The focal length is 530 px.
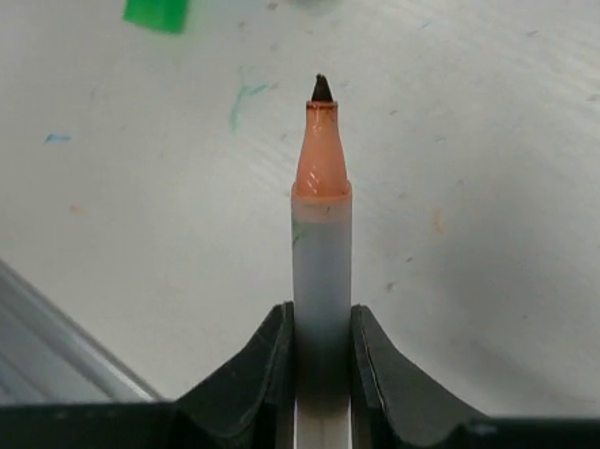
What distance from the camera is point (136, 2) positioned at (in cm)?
22.8

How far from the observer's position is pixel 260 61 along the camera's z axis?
221 millimetres

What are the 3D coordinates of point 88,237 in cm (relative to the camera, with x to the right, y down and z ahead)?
(-10.6, 0.7, 27.2)

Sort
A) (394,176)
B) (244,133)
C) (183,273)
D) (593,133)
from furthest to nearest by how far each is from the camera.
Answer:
(183,273)
(244,133)
(394,176)
(593,133)

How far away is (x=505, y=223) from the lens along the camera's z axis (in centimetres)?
18.7

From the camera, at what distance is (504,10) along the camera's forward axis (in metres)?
0.18

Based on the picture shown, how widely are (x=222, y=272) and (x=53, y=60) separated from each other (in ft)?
0.45

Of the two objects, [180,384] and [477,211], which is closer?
[477,211]

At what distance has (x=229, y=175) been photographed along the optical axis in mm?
234

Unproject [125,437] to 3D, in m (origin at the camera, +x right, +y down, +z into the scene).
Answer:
(-0.011, 0.013, 0.033)

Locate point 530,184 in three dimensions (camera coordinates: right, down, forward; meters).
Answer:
(0.080, -0.014, 0.182)

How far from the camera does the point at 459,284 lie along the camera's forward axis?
19.6cm

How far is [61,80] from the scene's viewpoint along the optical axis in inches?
10.58

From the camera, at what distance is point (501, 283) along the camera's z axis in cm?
18.9

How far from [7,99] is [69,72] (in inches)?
1.81

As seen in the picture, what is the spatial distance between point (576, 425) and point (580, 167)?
16.5cm

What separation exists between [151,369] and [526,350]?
17.4cm

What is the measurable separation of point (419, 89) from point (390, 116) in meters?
0.01

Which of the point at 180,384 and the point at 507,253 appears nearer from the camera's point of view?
the point at 507,253

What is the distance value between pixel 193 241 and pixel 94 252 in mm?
61

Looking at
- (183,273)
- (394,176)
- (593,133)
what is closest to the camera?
(593,133)

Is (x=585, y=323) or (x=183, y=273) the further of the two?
(x=183, y=273)

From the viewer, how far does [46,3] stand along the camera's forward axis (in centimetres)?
26.8
